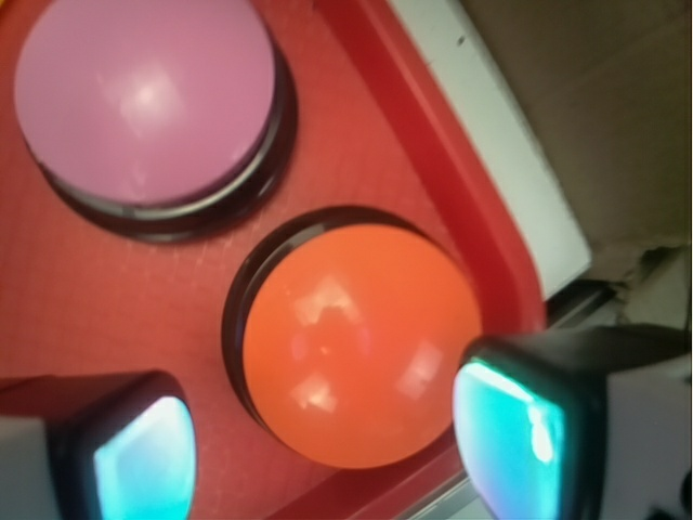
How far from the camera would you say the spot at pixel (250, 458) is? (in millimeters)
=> approximately 125 mm
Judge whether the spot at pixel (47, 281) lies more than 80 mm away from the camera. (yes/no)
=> yes
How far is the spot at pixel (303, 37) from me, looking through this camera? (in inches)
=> approximately 5.0 in
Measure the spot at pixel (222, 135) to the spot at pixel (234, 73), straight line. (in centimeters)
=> approximately 1.8 cm
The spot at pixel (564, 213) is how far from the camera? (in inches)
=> approximately 6.0 in
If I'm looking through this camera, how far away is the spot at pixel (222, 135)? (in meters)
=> approximately 0.098 m
